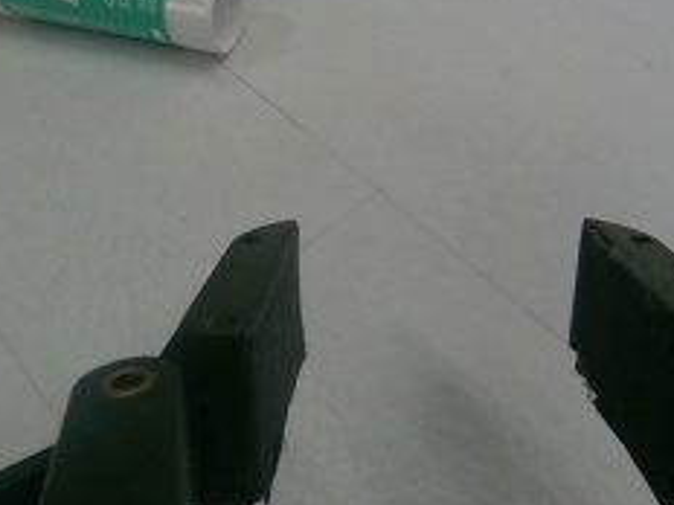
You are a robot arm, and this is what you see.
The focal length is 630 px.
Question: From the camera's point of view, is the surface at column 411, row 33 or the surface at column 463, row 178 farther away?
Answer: the surface at column 411, row 33

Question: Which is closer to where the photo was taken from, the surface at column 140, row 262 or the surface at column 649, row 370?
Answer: the surface at column 649, row 370

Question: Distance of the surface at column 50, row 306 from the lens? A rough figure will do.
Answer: 16 centimetres

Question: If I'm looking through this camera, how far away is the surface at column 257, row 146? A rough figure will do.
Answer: 18 centimetres

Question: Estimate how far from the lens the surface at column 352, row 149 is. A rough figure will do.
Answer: 18 centimetres

